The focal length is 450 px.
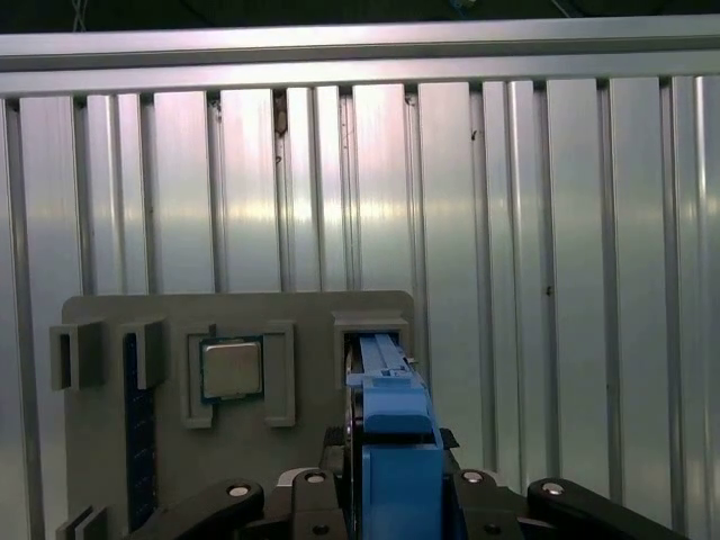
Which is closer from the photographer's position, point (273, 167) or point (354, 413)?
point (354, 413)

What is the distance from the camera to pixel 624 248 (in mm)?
278

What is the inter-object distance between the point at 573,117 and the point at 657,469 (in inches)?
9.01

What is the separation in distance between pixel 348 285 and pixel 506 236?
103mm

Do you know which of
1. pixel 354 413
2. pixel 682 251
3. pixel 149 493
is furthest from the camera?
pixel 682 251

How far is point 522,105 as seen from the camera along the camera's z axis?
275 mm

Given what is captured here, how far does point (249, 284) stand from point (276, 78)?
0.126 meters

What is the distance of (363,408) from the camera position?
0.426 ft

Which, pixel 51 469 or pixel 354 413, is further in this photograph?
pixel 51 469

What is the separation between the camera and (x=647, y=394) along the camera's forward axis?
0.279 m

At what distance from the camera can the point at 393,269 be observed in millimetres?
274

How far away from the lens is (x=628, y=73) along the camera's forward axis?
0.904 feet

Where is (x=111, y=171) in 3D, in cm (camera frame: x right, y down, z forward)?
(-14.9, -6.3, 26.9)

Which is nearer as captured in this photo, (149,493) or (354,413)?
(354,413)

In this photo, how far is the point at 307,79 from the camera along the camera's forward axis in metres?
0.270

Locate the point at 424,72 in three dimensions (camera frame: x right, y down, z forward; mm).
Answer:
(41, -124, 272)

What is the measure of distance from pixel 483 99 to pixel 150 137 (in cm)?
20.6

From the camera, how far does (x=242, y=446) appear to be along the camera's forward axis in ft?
0.866

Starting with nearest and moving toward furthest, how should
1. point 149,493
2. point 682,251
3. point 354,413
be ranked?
point 354,413 → point 149,493 → point 682,251

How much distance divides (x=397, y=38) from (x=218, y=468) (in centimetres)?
28.0

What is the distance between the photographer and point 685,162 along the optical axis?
0.278 meters

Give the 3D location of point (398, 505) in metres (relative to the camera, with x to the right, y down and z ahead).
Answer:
(0.011, 0.059, 0.113)

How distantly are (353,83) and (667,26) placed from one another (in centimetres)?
19.8
